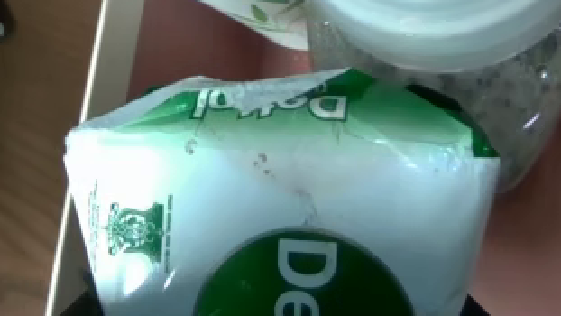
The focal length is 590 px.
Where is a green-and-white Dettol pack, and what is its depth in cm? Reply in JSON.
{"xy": [282, 197], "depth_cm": 6.9}
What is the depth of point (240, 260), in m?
0.070
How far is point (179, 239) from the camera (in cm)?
7.2
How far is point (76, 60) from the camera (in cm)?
24.4
